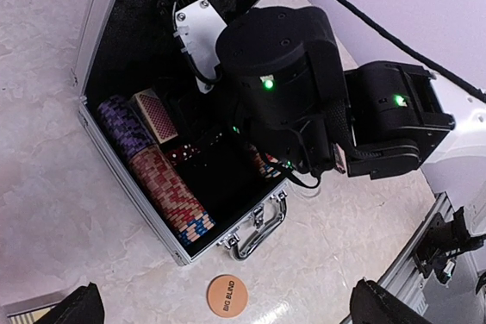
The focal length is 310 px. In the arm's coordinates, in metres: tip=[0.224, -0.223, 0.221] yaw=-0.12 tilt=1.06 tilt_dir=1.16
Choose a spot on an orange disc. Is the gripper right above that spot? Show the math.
Orange disc: pixel (227, 295)
Going straight down, the gripper lands at: (126, 308)
Offset right in the picture ≈ 0.109 m
Offset up in the picture ≈ 0.018 m
Picture right, in the arm's axes = (cos(yaw), sin(yaw)) = (cos(-0.12), sin(-0.12)) = (0.993, -0.120)
Picture up, in the arm's axes = (-sin(yaw), cos(yaw)) = (0.120, 0.993)
Move = offset right × picture right + offset up × picture up = 0.109 × (0.993, -0.120) + 0.018 × (0.120, 0.993) = (0.110, 0.005) m
New position = tip + move = (0.224, -0.223) + (0.110, 0.005) = (0.334, -0.218) m
Distance to move = √(0.110² + 0.005²) = 0.110 m
Lined up (within 0.02 m)? 0.110 ≥ 0.02, so no
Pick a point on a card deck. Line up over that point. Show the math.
Card deck: pixel (155, 115)
Going straight down, the gripper lands at: (126, 308)
Offset right in the picture ≈ 0.006 m
Offset up in the picture ≈ 0.207 m
Picture right, in the arm's axes = (cos(yaw), sin(yaw)) = (cos(-0.12), sin(-0.12)) = (0.993, -0.120)
Picture up, in the arm's axes = (-sin(yaw), cos(yaw)) = (0.120, 0.993)
Move = offset right × picture right + offset up × picture up = 0.006 × (0.993, -0.120) + 0.207 × (0.120, 0.993) = (0.031, 0.205) m
New position = tip + move = (0.224, -0.223) + (0.031, 0.205) = (0.255, -0.018) m
Distance to move = √(0.031² + 0.205²) = 0.207 m
Lined up before the move (within 0.02 m)? 0.207 ≥ 0.02, so no
